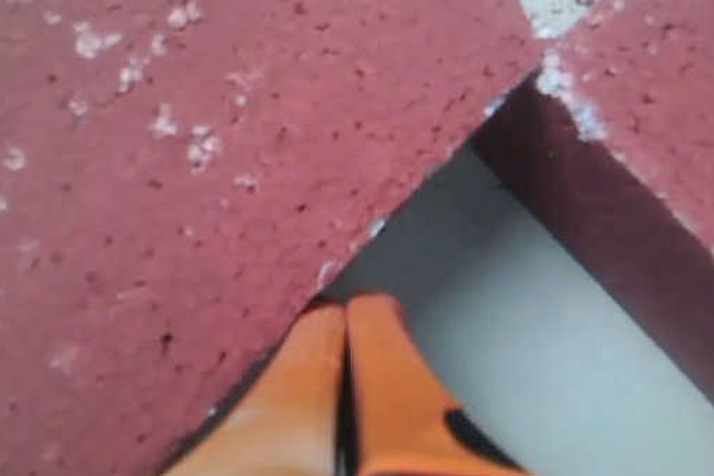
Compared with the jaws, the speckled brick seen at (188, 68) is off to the left.
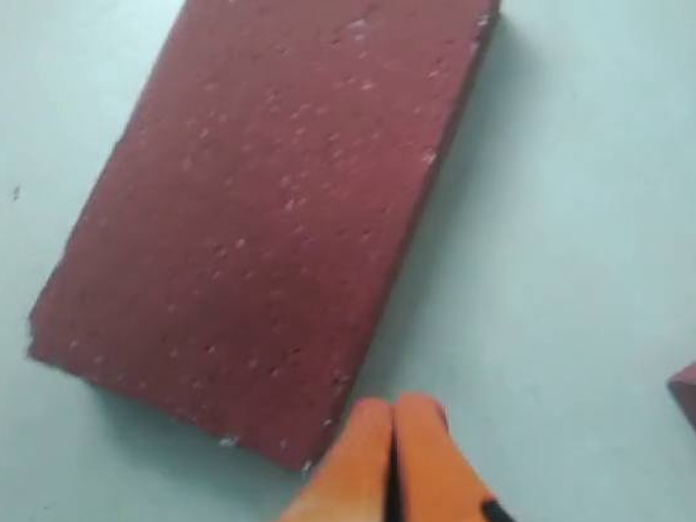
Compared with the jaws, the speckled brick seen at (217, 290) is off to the left.
